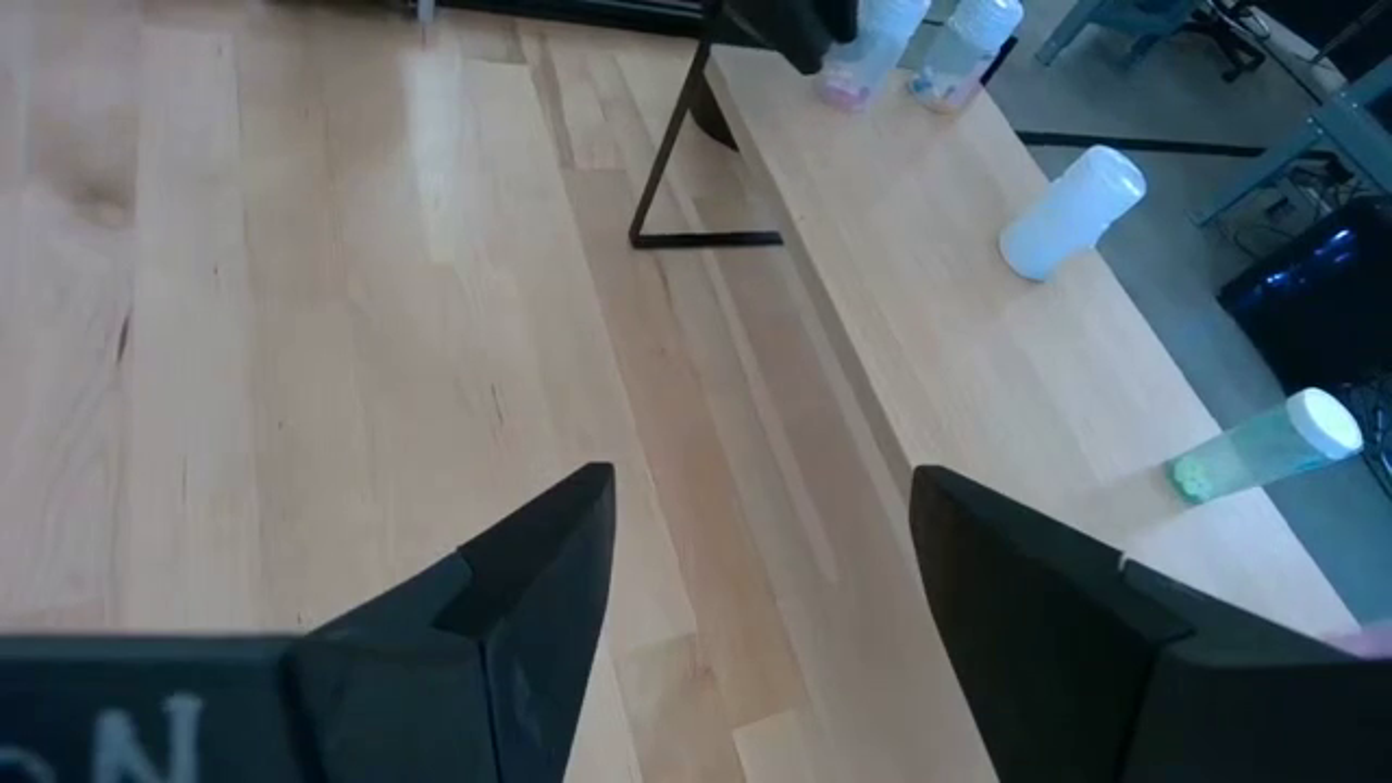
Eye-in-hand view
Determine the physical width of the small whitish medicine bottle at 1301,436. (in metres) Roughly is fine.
0.03 metres.
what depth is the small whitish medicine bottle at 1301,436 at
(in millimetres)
265 millimetres.
